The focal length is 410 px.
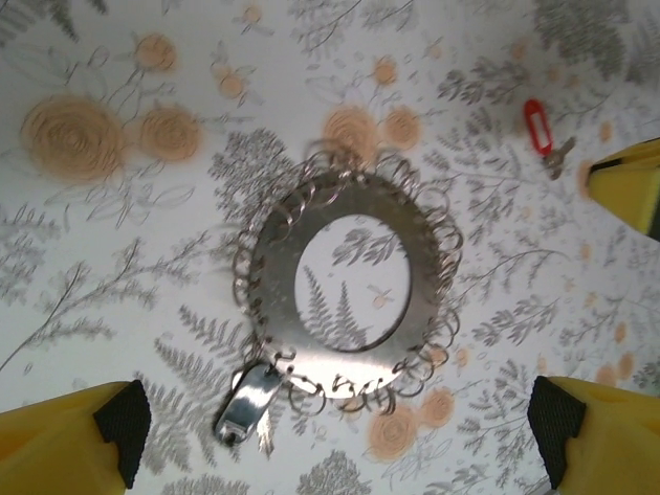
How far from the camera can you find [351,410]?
0.258 meters

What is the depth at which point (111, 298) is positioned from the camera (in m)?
0.193

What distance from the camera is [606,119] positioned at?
39.0 centimetres

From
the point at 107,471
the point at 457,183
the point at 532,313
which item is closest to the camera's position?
the point at 107,471

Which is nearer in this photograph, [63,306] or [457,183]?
[63,306]

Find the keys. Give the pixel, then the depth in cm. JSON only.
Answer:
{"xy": [535, 112], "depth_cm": 33.6}

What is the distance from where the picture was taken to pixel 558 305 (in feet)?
1.182

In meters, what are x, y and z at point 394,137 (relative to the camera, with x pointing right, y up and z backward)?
(0.043, 0.073, -0.270)

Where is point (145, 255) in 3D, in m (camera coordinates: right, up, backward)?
(-0.091, -0.004, -0.200)

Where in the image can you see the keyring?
[271, 269]

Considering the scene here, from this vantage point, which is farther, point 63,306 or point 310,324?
point 310,324

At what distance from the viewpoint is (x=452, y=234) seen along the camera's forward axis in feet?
0.970

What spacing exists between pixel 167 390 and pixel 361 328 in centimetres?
11.9

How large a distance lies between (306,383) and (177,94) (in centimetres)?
17.4

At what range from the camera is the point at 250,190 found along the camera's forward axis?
0.225 metres

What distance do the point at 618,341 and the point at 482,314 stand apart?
0.206 meters

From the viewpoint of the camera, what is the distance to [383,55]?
0.264 m

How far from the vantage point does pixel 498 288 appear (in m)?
0.321

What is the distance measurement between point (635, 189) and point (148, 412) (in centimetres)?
23.3
